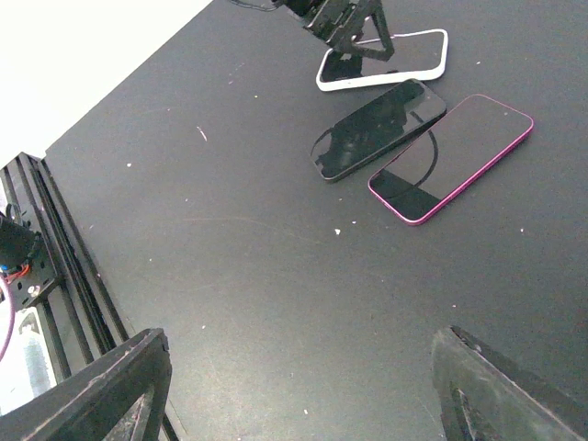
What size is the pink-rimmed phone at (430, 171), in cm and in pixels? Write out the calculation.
Actual size ≈ 14.9 cm
Edges: (387, 208), (509, 107)
Size in pixels = sqrt((509 - 387)^2 + (208 - 107)^2) = 158 px
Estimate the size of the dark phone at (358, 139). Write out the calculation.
Actual size ≈ 14.5 cm
Edges: (315, 166), (433, 94)
Size in pixels = sqrt((433 - 315)^2 + (166 - 94)^2) = 138 px
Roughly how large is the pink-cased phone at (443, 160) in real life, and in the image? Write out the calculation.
Actual size ≈ 14.9 cm
Edges: (387, 207), (509, 106)
Size in pixels = sqrt((509 - 387)^2 + (207 - 106)^2) = 158 px
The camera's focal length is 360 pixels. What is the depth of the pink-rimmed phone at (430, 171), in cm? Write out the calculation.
Distance from the camera = focal length * actual size / size in pixels = 360 * 14.9 / 158 = 33.9 cm
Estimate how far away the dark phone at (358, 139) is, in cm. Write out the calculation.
Distance from the camera = focal length * actual size / size in pixels = 360 * 14.5 / 138 = 37.8 cm
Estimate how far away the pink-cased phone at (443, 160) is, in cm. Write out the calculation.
Distance from the camera = focal length * actual size / size in pixels = 360 * 14.9 / 158 = 33.9 cm
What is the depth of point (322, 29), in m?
0.374
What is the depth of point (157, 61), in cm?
69.3
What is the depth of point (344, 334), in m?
0.299
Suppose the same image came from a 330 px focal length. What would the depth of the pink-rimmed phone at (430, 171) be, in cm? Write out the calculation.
Distance from the camera = focal length * actual size / size in pixels = 330 * 14.9 / 158 = 31.1 cm
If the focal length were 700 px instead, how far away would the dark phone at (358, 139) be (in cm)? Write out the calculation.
Distance from the camera = focal length * actual size / size in pixels = 700 * 14.5 / 138 = 73.6 cm
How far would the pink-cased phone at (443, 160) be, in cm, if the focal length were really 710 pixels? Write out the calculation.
Distance from the camera = focal length * actual size / size in pixels = 710 * 14.9 / 158 = 67.0 cm
